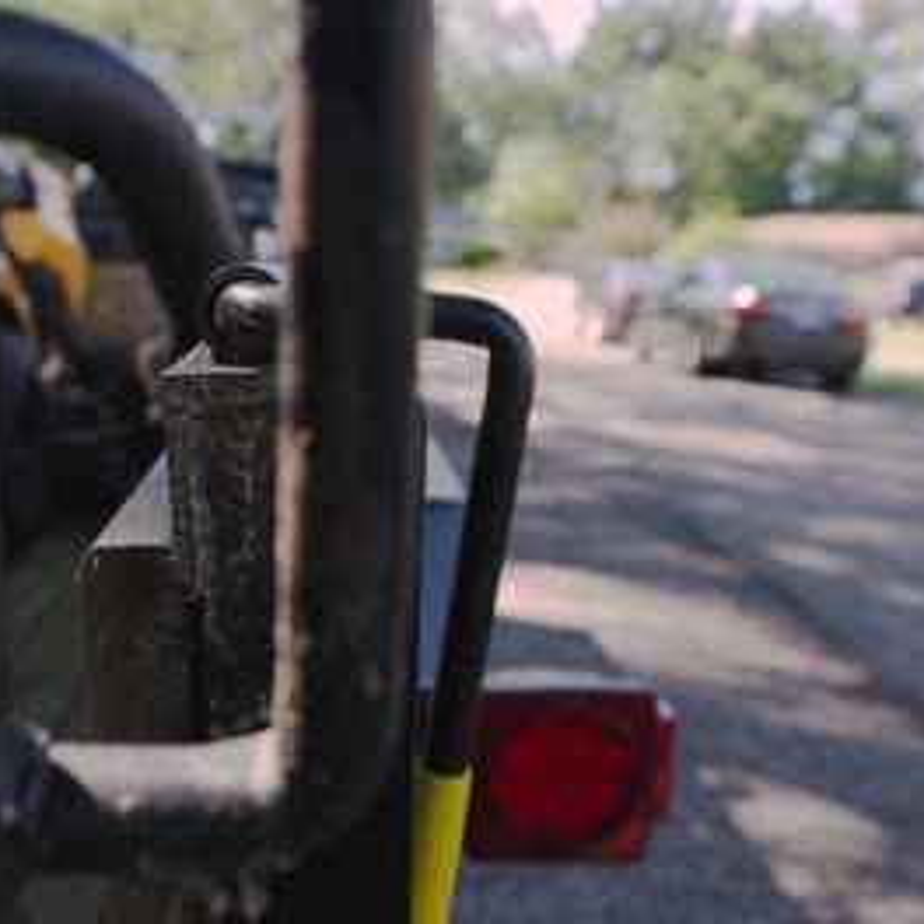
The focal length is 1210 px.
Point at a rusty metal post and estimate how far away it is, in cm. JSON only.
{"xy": [225, 530], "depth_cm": 47.4}
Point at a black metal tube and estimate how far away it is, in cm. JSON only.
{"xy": [481, 519], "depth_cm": 50.2}
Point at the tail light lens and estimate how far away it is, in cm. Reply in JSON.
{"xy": [568, 775], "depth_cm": 70.2}
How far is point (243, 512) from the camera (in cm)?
47.2
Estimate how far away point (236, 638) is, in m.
0.48
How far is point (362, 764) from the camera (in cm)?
38.0
